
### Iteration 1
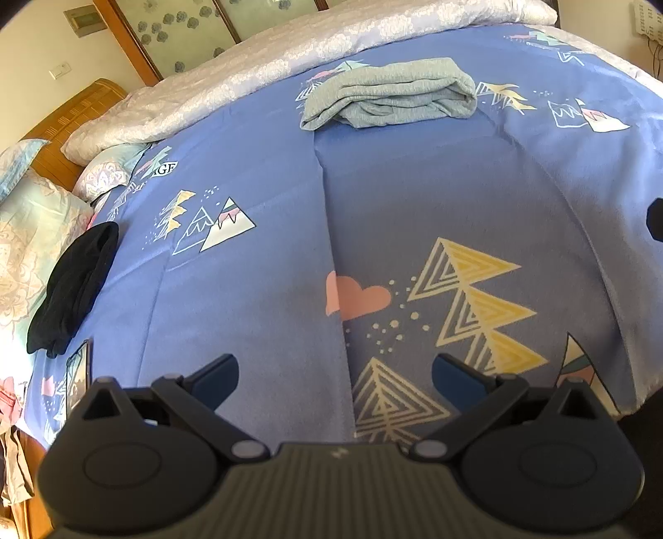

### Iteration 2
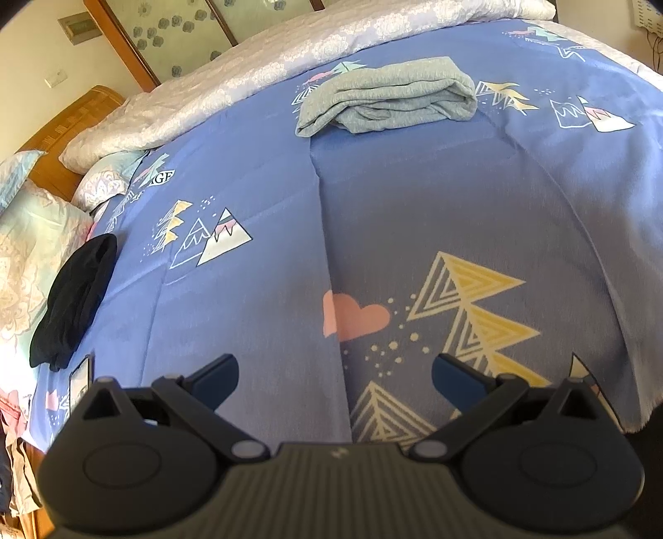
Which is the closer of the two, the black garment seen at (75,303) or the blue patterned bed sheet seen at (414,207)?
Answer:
The blue patterned bed sheet is closest.
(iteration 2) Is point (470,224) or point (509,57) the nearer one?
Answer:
Point (470,224), I think.
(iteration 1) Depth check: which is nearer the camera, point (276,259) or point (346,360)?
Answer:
Point (346,360) is closer.
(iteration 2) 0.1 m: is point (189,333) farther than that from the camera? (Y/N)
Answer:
Y.
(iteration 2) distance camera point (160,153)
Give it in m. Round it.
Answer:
About 0.79 m.
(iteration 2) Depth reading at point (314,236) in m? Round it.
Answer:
Roughly 0.31 m from the viewpoint.
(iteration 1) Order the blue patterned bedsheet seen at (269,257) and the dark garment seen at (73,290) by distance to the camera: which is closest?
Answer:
The blue patterned bedsheet, by the look of it.
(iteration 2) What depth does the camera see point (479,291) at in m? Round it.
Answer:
About 0.21 m.
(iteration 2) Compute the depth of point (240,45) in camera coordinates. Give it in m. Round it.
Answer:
It's 1.10 m away.
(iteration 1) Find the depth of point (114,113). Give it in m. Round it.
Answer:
Its depth is about 0.99 m.
